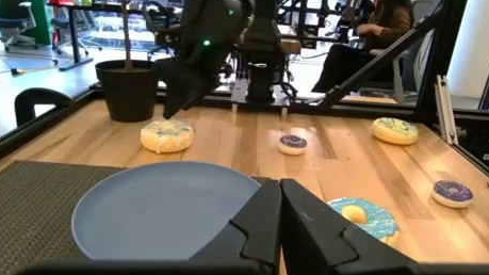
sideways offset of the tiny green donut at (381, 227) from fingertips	Right: 0.121 metres.
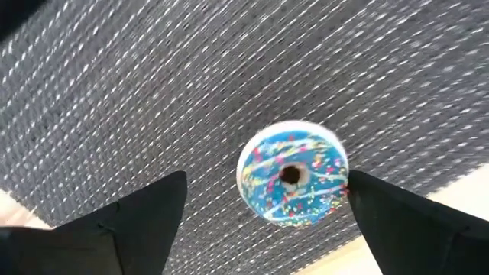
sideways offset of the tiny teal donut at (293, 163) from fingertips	Right: 0.009 metres.
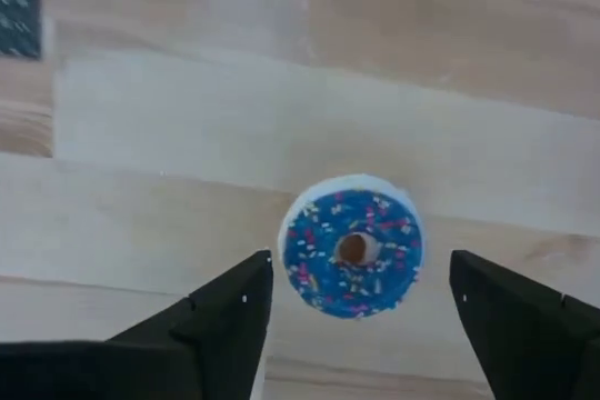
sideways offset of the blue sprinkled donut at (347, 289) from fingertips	Left: 0.005 metres.
